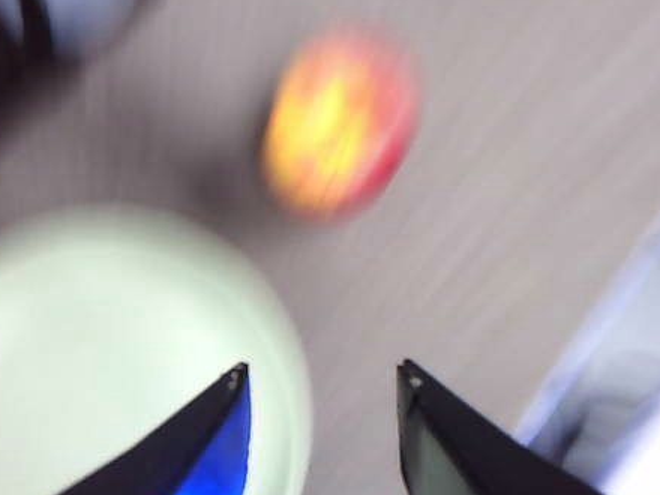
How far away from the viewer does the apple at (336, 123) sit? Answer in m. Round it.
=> 0.31
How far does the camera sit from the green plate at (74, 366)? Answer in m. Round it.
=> 0.34
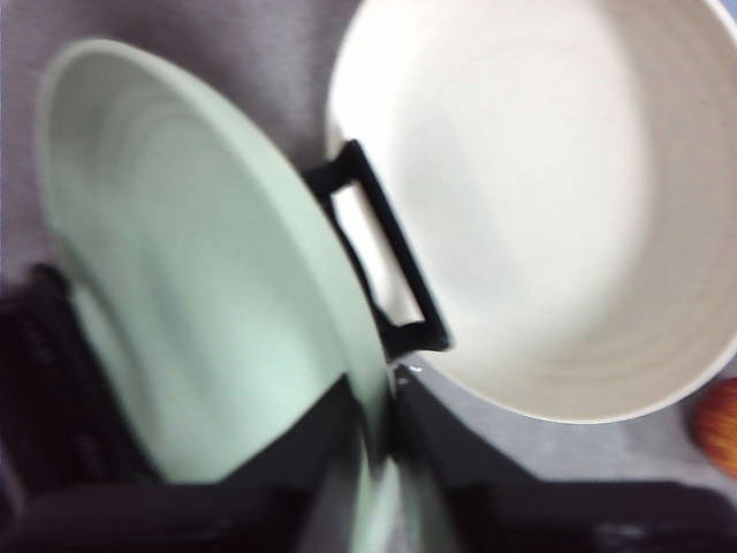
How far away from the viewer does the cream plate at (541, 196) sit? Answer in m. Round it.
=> 0.23
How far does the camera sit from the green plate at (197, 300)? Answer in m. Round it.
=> 0.17
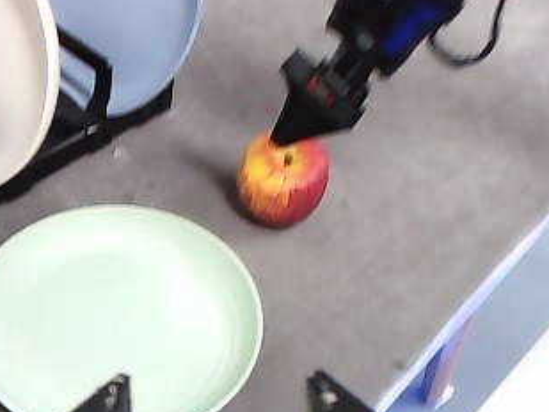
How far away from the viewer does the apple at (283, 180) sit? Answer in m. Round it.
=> 0.62
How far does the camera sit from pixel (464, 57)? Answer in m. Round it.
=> 0.87
